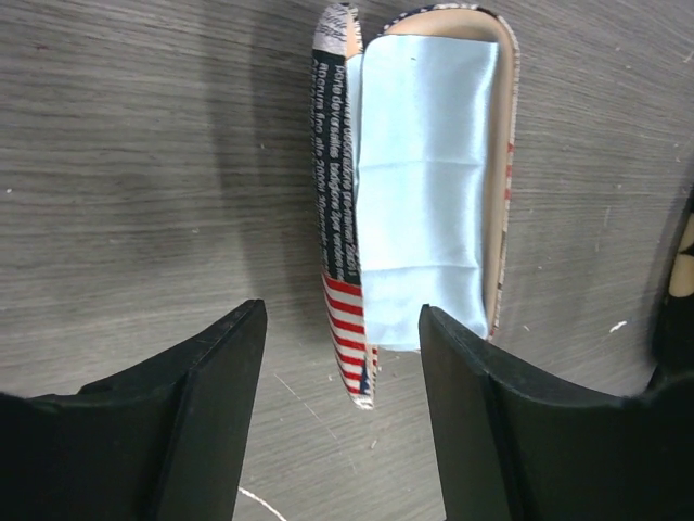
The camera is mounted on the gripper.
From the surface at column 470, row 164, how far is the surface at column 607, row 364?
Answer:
37.6 centimetres
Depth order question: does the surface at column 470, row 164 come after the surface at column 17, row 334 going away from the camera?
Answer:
Yes
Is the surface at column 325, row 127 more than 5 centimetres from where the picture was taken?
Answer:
Yes
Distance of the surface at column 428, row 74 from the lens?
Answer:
17.4 centimetres
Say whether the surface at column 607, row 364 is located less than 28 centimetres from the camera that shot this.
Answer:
No
